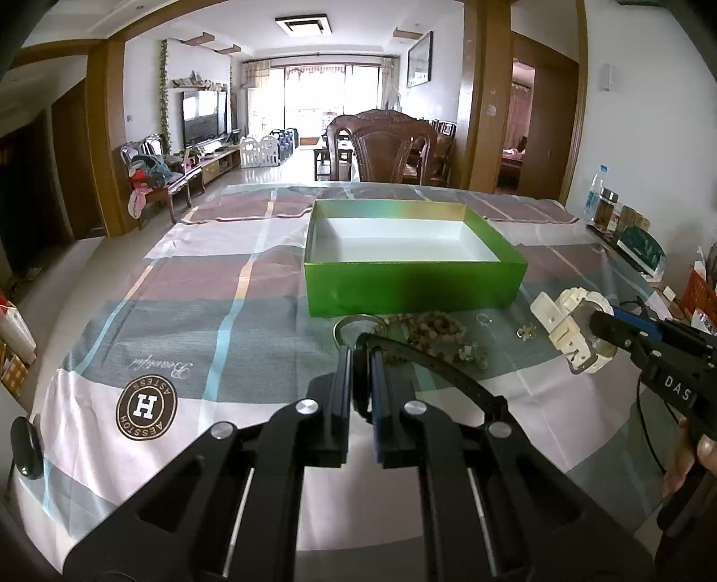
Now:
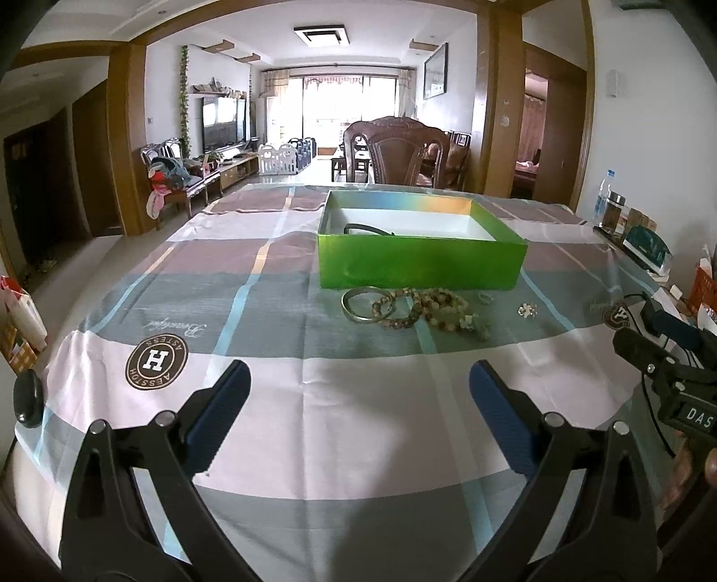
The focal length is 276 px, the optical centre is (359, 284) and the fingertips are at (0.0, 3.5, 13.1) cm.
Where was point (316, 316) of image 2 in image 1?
[307, 352]
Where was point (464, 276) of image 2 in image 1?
[461, 297]
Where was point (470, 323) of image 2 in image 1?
[469, 354]
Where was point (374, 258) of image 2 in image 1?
[366, 282]
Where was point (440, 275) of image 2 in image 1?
[436, 296]
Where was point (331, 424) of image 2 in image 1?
[331, 476]
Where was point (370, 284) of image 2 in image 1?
[363, 311]
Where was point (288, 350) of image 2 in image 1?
[281, 394]
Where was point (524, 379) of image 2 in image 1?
[523, 411]
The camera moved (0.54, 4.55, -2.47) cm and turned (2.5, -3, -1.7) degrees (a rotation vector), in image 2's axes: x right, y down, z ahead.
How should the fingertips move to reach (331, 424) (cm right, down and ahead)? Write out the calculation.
Same point in image 1: (331, 476)
Lens distortion: too large to triangulate
Depth by eye ~ 19.3 cm
Right of the camera ~ -2.1 cm
Down from the camera ~ 10.9 cm
Offset = (right, down, depth) - fingertips = (-2.1, 10.9, 19.3) - (0.0, 3.5, 13.1) = (-2.1, 7.4, 6.2) cm
Between the fingers? no
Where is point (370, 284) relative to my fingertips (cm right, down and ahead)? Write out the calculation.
Same point in image 1: (363, 311)
Lens distortion: small
With the camera's turn undone = (363, 311) rotated by (-2.5, 3, 1.7) degrees = (377, 324)
Disparity in y = 324 - 284 = 40 px
Pixels from centre = 324 - 284 = 40 px
Depth = (focal length * move down - pixels from centre * move ahead) / disparity = (276 * 4.55 - 40 * (-2.47)) / 40 = (1255.8 - (-98.8)) / 40 = 1354.6 / 40 = 33.9 cm
Right of the camera = (x - centre x) * depth / focal length = (370 - 359) * 33.9 / 276 = 1.4 cm
Down from the camera = (y - centre y) * depth / focal length = (284 - 284) * 33.9 / 276 = 0.0 cm
Offset = (right, down, depth) - fingertips = (1.4, 0.0, 33.9) - (0.0, 3.5, 13.1) = (1.4, -3.5, 20.8) cm
Between the fingers? no
